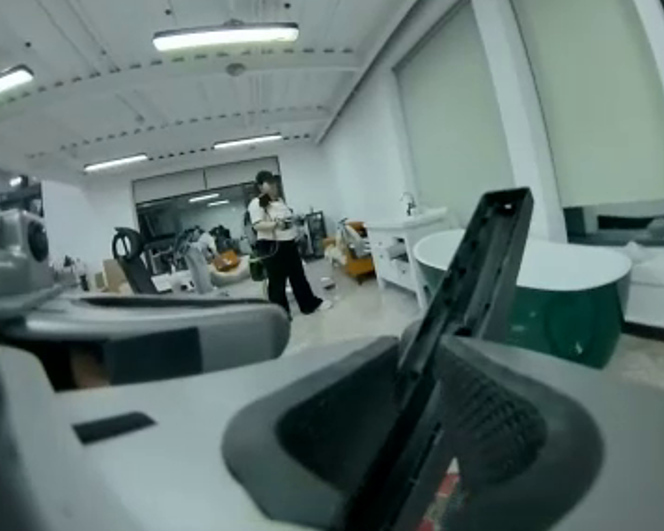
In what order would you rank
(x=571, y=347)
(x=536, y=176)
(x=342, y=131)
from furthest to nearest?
(x=342, y=131), (x=536, y=176), (x=571, y=347)

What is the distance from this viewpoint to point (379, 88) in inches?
110.14

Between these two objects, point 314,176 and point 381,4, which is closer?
point 381,4

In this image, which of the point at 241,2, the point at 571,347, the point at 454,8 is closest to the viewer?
the point at 571,347

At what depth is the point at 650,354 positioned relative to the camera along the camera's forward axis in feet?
2.628

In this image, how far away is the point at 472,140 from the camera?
1830 millimetres

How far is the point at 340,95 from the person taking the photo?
12.340 ft

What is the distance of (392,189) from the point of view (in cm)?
319.1

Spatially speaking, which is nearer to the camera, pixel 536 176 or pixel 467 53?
pixel 536 176

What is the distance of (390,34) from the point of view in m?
2.126

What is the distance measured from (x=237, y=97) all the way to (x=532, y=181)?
396.1 centimetres

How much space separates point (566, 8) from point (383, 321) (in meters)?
2.585

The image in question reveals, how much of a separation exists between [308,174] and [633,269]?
4.732 meters

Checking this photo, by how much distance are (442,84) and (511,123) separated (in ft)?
3.136

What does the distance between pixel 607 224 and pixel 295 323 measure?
2.797 meters

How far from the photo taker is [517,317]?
3.557 ft

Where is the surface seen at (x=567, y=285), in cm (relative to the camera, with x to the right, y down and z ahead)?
(91.4, 13.4, 88.3)

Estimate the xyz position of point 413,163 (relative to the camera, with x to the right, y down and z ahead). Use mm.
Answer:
(847, -1100, 2816)

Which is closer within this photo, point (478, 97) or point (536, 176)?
point (536, 176)

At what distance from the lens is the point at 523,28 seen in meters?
1.074

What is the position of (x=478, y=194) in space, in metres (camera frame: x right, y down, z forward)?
(1.145, -0.535, 1.969)

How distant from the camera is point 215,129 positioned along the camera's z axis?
4.448 m

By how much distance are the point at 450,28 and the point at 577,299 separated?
2.240 meters
